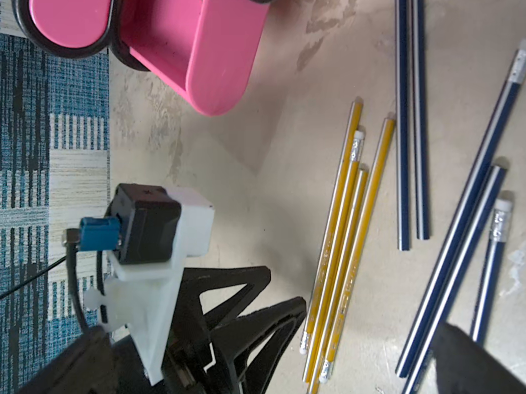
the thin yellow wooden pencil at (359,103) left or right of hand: Right
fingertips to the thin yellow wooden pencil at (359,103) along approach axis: 17 cm
